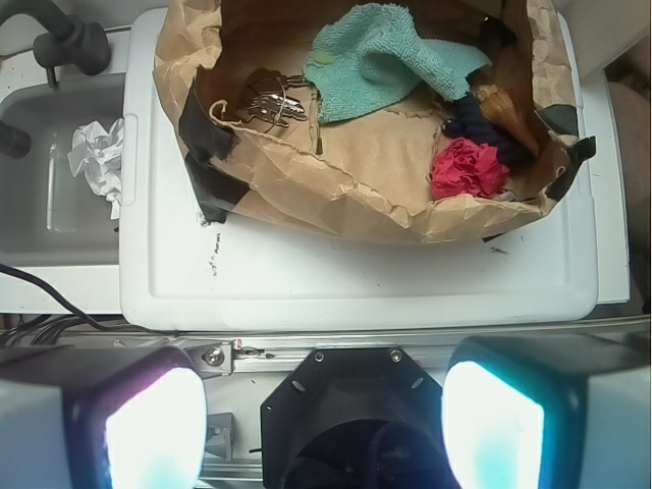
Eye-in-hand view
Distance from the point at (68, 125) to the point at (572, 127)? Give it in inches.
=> 16.4 in
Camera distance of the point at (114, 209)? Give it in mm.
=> 305 mm
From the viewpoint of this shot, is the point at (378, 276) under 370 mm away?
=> yep
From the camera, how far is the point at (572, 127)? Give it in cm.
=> 17.1 cm
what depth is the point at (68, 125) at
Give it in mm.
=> 319 mm
